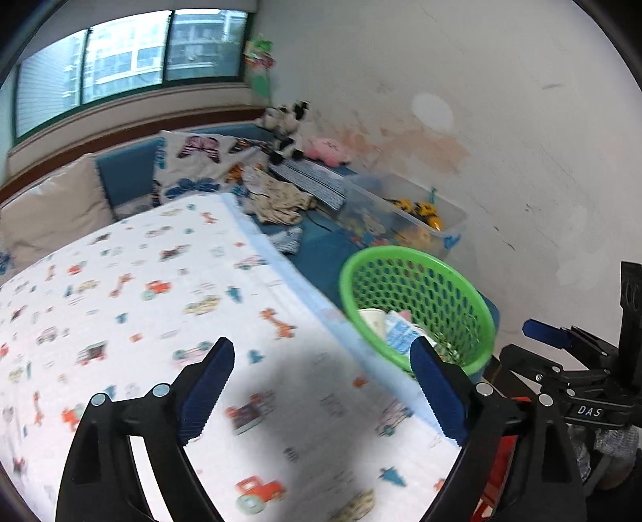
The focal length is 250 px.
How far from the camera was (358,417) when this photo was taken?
216mm

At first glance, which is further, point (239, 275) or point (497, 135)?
point (497, 135)

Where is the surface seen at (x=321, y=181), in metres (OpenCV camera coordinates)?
(0.004, -0.420, 1.083)

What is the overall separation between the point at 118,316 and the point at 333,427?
0.989 ft

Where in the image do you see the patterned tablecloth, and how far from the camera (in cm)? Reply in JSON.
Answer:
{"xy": [160, 281], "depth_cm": 30.8}

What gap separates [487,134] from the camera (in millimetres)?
635

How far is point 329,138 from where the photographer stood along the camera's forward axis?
118.9cm

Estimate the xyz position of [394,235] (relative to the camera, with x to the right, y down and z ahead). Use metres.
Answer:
(0.251, -0.128, 0.805)

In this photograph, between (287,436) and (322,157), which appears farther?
(322,157)

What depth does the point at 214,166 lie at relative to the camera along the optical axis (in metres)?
1.007

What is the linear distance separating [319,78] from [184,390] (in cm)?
149.9

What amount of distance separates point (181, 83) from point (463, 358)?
2.215 m

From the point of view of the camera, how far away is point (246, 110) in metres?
1.325

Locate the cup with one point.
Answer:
(370,319)

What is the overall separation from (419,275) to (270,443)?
0.402m

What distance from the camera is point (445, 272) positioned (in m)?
0.437

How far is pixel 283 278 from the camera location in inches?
13.78

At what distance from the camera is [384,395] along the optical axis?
0.779 feet

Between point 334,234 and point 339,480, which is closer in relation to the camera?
point 339,480
